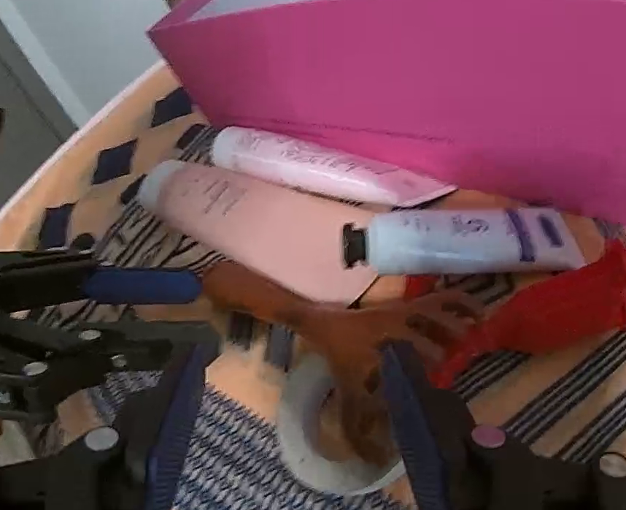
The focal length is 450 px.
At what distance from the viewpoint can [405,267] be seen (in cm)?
16.3

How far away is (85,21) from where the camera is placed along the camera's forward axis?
859 millimetres

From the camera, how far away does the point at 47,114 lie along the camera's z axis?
121.8 centimetres

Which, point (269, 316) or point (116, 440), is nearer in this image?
point (116, 440)

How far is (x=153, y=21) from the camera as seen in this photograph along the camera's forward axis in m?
0.722

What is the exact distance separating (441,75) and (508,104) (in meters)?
0.029

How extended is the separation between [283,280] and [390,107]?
3.66 inches

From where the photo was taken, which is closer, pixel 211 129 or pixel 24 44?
pixel 211 129

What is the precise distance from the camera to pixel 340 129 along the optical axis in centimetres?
23.1

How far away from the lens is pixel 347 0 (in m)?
0.155

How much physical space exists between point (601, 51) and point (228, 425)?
0.200 metres

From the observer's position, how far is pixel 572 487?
64 millimetres

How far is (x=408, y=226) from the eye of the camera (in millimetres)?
164

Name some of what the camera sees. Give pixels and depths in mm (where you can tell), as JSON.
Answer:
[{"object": "tape roll", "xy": [308, 438], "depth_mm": 154}, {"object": "white tube", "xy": [462, 237], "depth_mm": 163}, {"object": "peach tube", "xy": [265, 234], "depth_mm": 219}, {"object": "red tube", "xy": [549, 318], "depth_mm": 138}, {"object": "brown comb", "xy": [345, 336]}, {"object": "pink box", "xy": [425, 73], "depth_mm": 168}]

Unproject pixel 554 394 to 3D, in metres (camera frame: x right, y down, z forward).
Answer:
(0.086, 0.050, 0.138)

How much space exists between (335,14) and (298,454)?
0.171 m

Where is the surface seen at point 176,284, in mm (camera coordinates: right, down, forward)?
(-68, 15, 215)

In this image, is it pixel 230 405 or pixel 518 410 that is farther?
pixel 230 405
